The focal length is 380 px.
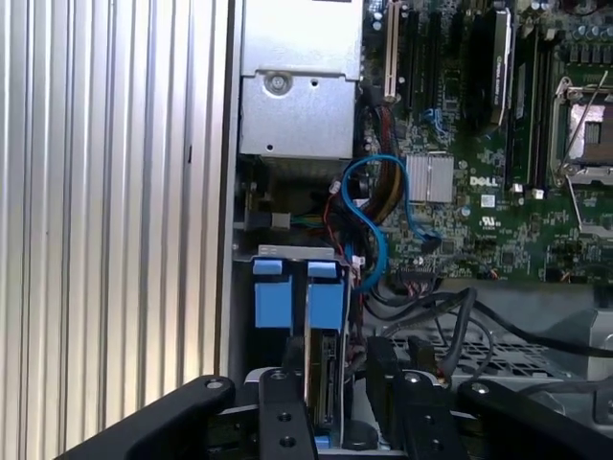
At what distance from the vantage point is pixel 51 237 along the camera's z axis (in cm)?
37.5

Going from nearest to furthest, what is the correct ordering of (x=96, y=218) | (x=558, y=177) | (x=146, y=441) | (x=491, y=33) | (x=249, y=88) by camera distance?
(x=146, y=441), (x=249, y=88), (x=491, y=33), (x=558, y=177), (x=96, y=218)

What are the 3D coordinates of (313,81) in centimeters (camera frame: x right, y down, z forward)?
(0.3, -8.4, 20.8)

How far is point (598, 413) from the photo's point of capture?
28.0 centimetres

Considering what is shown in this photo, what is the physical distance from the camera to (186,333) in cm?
38.2

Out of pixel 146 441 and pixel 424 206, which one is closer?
pixel 146 441

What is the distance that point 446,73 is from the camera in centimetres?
34.7

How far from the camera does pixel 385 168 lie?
286 millimetres

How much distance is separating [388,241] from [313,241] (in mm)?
88

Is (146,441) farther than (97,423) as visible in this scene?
No

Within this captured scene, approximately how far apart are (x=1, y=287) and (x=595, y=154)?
59.3 centimetres

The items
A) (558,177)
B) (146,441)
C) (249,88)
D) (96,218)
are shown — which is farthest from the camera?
(96,218)

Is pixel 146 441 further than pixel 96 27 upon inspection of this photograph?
No

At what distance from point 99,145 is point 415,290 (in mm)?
338

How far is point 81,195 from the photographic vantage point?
0.373 m

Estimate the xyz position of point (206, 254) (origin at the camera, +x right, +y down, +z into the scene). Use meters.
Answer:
(-0.101, 0.020, 0.379)

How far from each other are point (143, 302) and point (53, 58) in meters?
0.256

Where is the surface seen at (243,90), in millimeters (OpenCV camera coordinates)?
(-35, -79, 207)

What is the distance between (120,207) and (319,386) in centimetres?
27.0

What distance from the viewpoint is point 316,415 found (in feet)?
0.748

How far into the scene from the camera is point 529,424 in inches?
3.55

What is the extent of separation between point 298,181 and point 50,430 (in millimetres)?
358

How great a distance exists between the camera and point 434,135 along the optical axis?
1.148 ft
